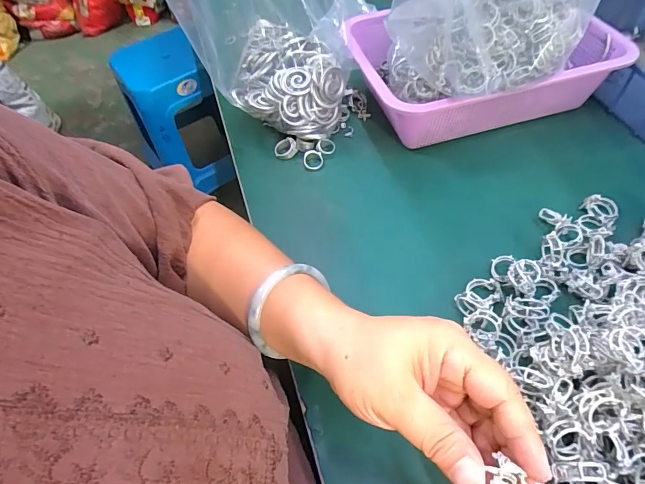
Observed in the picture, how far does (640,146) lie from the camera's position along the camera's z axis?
0.454m

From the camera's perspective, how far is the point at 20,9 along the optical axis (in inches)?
86.88

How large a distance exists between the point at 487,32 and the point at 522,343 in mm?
302

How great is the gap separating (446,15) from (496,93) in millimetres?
92

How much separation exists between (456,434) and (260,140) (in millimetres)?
431

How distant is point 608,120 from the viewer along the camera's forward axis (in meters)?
0.479

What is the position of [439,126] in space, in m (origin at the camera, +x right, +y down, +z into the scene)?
(0.133, -0.130, 0.446)

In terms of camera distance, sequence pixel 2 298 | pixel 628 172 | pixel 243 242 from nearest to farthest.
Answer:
1. pixel 2 298
2. pixel 243 242
3. pixel 628 172

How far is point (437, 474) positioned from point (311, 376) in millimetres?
118

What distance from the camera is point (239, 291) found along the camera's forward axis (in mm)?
277

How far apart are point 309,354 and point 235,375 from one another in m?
0.044

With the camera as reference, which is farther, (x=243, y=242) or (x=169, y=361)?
(x=243, y=242)

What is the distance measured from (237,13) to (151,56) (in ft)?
3.004

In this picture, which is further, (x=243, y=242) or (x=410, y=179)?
(x=410, y=179)

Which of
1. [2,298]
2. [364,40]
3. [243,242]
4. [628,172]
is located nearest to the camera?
[2,298]

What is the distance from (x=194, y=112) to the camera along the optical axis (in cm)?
158.0

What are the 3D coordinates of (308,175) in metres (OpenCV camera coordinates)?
(-0.016, -0.079, 0.475)

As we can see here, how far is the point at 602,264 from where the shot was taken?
33.9 centimetres

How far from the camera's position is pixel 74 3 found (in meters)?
2.270

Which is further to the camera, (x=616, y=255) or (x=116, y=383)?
(x=616, y=255)

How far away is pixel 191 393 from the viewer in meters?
0.190

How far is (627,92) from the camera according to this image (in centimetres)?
46.0

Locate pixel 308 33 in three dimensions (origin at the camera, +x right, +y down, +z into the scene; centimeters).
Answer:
(-1.6, -25.3, 48.7)
